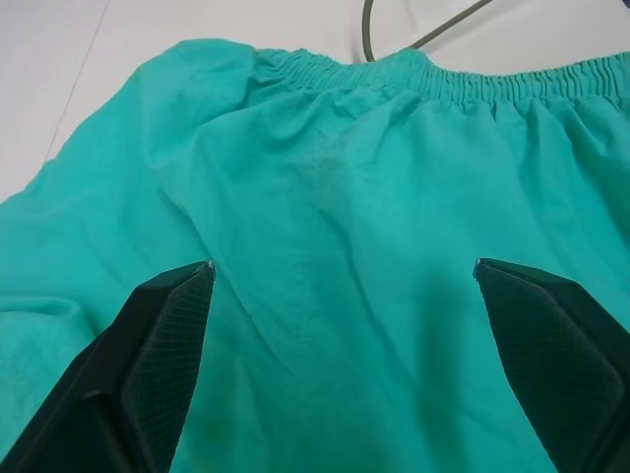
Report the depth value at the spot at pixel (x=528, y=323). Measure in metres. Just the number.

0.081

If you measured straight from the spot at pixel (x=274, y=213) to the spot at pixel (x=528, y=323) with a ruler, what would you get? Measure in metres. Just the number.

0.110

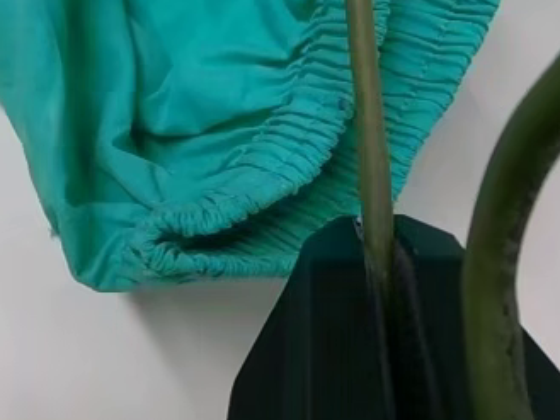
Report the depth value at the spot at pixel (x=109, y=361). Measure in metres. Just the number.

0.152

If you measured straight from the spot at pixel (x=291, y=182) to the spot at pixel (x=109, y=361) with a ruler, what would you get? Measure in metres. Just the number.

0.061

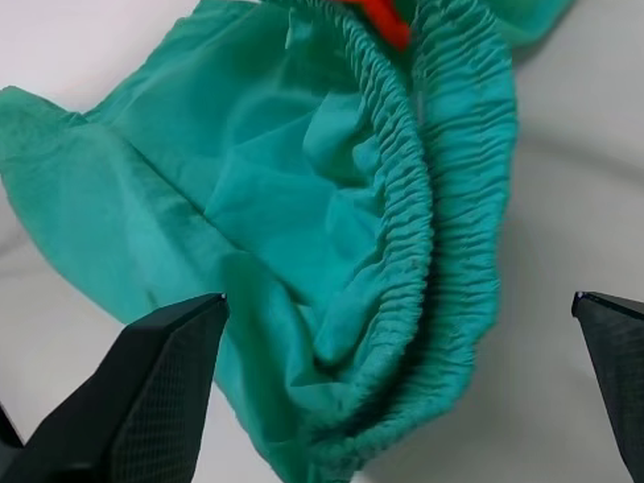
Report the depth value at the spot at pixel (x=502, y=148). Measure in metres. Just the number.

0.105

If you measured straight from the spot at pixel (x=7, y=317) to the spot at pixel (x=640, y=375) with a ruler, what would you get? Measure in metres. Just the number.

0.258

